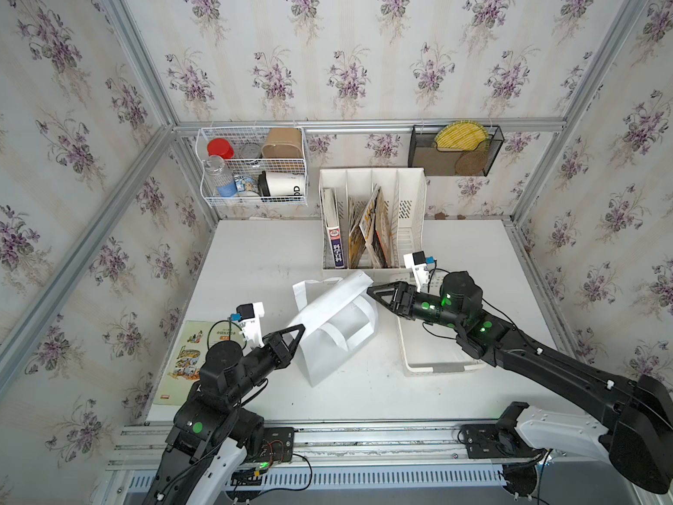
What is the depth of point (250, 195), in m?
0.96
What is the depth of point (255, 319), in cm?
62.9
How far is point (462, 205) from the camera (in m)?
1.24
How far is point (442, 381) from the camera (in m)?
0.84
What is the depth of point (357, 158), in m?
1.08
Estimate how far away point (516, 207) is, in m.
1.24
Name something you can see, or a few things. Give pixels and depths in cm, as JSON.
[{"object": "brown woven round coaster", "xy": [467, 163], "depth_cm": 98.8}, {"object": "clear plastic bottle", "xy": [220, 179], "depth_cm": 92.9}, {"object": "white black cup", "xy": [272, 184], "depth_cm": 95.1}, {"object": "colourful history book in organizer", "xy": [382, 245], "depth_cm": 96.3}, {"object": "red lidded jar", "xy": [221, 147], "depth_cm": 93.0}]
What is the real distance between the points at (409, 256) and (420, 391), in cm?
38.3
